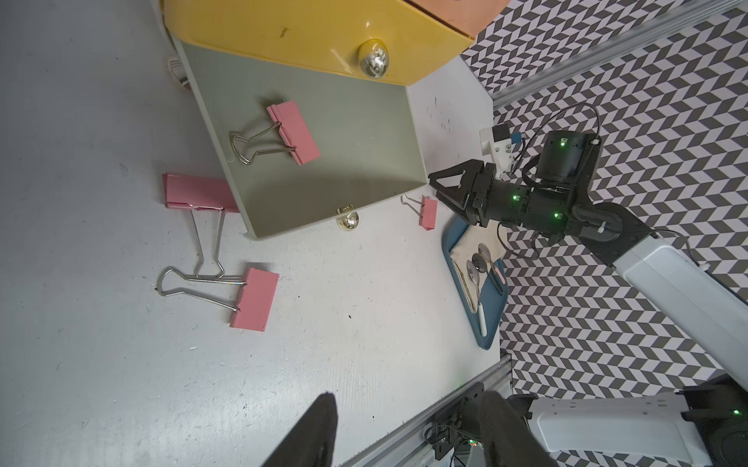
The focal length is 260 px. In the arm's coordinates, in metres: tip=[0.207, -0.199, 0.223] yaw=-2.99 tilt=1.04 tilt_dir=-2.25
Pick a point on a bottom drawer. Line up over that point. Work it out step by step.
Bottom drawer: at (367, 167)
Going straight down, the gripper lands at: (395, 398)
Error right in the image ≈ 0.128 m, ignoring height (the point only appears left of the landing spot because of the viewpoint)
Error up in the image ≈ 0.173 m
Image right, in the arm's axes = (cos(yaw), sin(yaw)) = (cos(-2.99), sin(-2.99)) = (-0.989, -0.151)
Image up, in the arm's axes = (-sin(yaw), cos(yaw)) = (0.151, -0.989)
Move = error right · image right + error up · image up = 0.128 · (-0.989, -0.151) + 0.173 · (0.151, -0.989) = (-0.100, -0.190) m
Goal = tip + move = (0.207, -0.199) + (-0.100, -0.190) = (0.107, -0.389) m
Length of the move = √((-0.100)² + (-0.190)²) = 0.215 m
Lined up to begin with (within 0.02 m)? 0.215 ≥ 0.02, so no
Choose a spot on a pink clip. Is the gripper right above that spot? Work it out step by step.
Pink clip: at (427, 213)
Going straight down, the gripper lands at: (395, 398)
Error right in the image ≈ 0.324 m
Error up in the image ≈ 0.173 m
Image right, in the arm's axes = (cos(yaw), sin(yaw)) = (cos(-2.99), sin(-2.99)) = (-0.989, -0.151)
Image up, in the arm's axes = (-sin(yaw), cos(yaw)) = (0.151, -0.989)
Move = error right · image right + error up · image up = 0.324 · (-0.989, -0.151) + 0.173 · (0.151, -0.989) = (-0.294, -0.220) m
Goal = tip + move = (0.207, -0.199) + (-0.294, -0.220) = (-0.087, -0.419) m
Length of the move = √((-0.294)² + (-0.220)²) = 0.367 m
Lined up (within 0.02 m)? 0.367 ≥ 0.02, so no
